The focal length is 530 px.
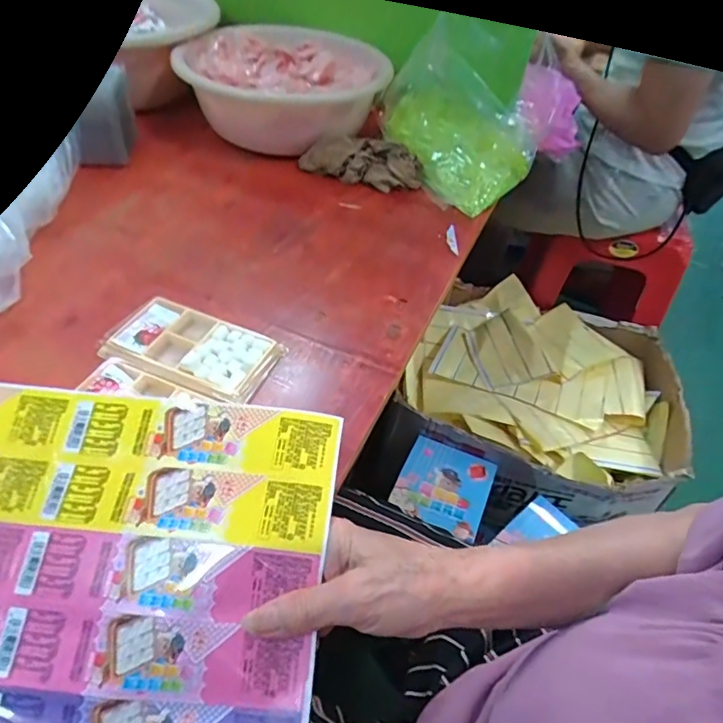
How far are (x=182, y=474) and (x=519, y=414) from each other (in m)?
0.753

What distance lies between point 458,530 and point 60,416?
2.051 ft

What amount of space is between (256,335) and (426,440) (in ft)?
1.694

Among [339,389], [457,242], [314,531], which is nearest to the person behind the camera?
[314,531]

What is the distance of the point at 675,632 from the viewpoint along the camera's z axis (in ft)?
0.820

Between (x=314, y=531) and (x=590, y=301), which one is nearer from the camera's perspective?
(x=314, y=531)

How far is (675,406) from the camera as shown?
1.016m

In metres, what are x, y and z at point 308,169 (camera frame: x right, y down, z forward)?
(-0.069, -0.247, 0.677)

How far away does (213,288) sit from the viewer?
0.509 metres

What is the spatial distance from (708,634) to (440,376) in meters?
0.809

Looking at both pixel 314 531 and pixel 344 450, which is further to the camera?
pixel 344 450

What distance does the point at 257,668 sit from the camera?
0.918ft

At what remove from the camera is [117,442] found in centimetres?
32.7

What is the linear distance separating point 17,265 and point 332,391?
0.953 ft

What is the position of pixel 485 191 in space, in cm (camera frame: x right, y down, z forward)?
(15.2, -20.7, 64.2)

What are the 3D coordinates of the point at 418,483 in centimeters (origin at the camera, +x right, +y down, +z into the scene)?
(9.3, 19.9, 85.7)

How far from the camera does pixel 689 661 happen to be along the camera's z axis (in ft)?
0.757

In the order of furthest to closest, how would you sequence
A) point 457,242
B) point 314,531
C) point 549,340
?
point 549,340, point 457,242, point 314,531

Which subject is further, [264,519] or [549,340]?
[549,340]

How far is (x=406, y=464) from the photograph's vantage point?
87.5 cm

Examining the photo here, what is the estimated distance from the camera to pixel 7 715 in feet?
0.884

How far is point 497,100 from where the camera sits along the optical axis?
0.578m
